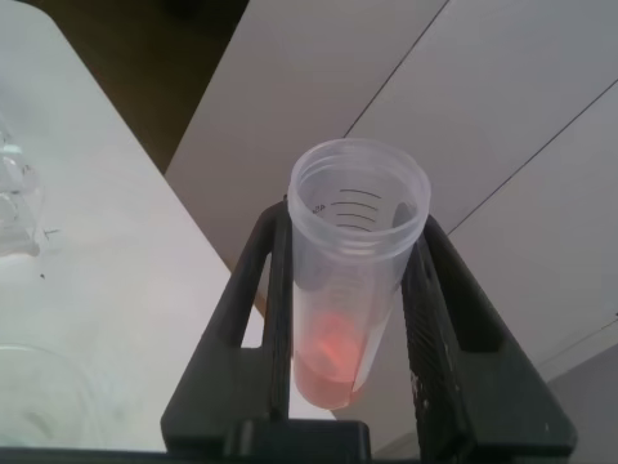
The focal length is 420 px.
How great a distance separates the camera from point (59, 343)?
305mm

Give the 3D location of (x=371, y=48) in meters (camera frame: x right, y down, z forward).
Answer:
(0.155, -0.456, 1.041)

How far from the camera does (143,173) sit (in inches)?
18.65

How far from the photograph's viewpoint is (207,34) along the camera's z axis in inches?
114.13

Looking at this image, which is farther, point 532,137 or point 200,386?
point 532,137

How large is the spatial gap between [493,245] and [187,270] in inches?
27.88

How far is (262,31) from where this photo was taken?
3.539ft

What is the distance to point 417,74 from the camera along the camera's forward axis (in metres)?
1.03

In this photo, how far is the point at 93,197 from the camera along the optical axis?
0.41 m

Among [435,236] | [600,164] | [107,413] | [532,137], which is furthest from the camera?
[532,137]

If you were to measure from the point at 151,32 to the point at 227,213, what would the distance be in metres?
1.67

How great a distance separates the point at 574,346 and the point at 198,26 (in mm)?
3032

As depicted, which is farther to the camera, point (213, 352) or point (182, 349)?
point (182, 349)

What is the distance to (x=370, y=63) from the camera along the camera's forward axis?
1063mm

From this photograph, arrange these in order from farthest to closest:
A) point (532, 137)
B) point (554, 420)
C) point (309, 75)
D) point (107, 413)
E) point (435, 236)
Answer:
1. point (309, 75)
2. point (532, 137)
3. point (107, 413)
4. point (435, 236)
5. point (554, 420)

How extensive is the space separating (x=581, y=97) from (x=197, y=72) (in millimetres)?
2098

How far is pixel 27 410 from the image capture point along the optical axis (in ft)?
0.88

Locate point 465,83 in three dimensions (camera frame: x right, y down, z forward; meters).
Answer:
(0.363, -0.344, 0.968)

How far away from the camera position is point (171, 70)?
90.64 inches

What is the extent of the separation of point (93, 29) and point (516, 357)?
2606mm

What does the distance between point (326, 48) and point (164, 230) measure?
805 millimetres

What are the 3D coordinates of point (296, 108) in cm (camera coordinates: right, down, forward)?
(-3.4, -34.1, 116.6)

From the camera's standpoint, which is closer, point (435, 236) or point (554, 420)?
point (554, 420)
